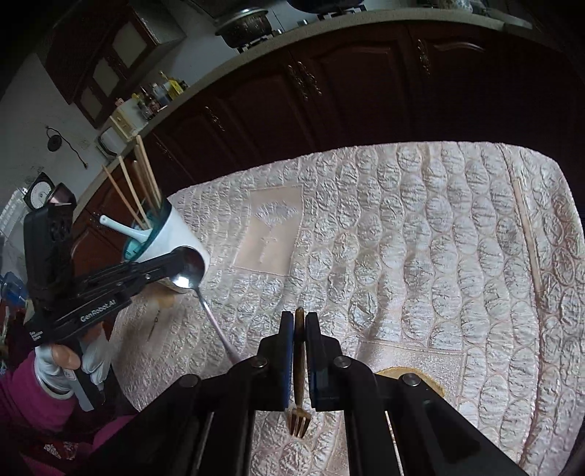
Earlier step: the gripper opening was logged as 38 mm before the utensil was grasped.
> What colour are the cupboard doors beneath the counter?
The cupboard doors are dark brown.
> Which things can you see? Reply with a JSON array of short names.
["table", "pale tablecloth", "utensil container", "ladle-like utensil", "black grippers", "wooden cupboards", "counter", "pot", "gloved hand"]
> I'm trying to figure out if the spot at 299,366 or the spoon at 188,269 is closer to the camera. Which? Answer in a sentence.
Between the spot at 299,366 and the spoon at 188,269, the one that comes first in depth is the spot at 299,366.
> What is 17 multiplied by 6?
It is 102.
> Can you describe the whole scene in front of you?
I'm looking at a kitchen with a table covered by a pale, quilted-looking cloth, and dark wooden cupboards run along a counter behind it. To the left, another black gripper holds a ladle-like utensil near a white container of utensils. My own gripper is at the bottom of the view, with a slim utensil between its fingers.
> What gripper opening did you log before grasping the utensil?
38 mm
